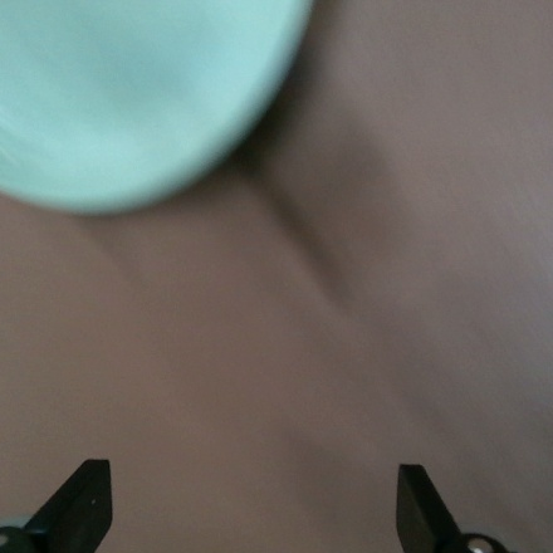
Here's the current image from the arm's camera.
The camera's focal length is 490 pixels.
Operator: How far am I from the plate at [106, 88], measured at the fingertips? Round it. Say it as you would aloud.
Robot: seventeen centimetres
